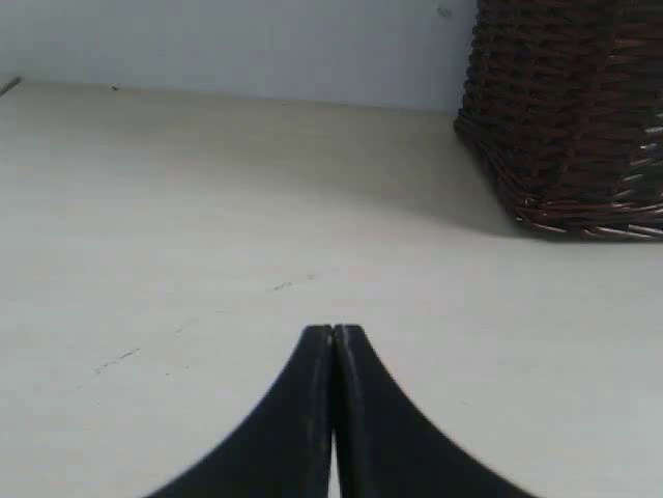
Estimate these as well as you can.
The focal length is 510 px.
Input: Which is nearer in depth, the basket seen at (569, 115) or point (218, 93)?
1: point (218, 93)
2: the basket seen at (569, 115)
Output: 2
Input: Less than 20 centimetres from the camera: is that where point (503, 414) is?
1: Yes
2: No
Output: 2
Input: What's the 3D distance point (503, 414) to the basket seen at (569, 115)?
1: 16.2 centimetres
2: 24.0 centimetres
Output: 2
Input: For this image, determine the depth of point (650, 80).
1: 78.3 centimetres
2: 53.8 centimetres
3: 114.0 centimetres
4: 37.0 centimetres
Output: 4
